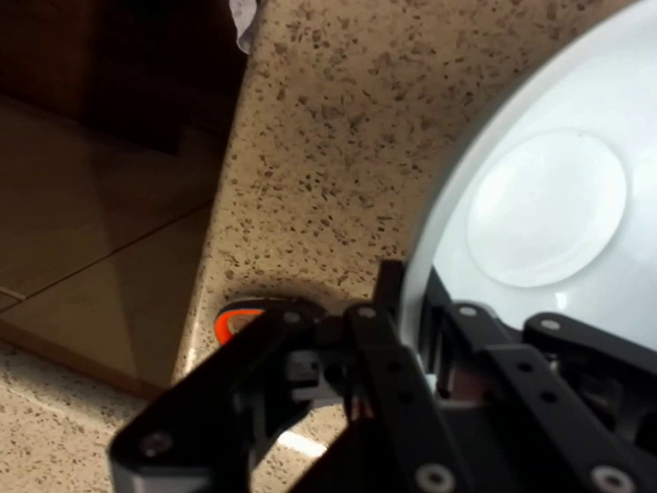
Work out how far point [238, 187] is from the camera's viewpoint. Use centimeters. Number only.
26.4
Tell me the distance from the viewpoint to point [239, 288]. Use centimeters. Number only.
28.0
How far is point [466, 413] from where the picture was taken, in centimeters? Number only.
9.7
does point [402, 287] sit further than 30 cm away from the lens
No
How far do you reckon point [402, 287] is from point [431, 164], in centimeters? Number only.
11.6
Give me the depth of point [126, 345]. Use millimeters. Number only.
426
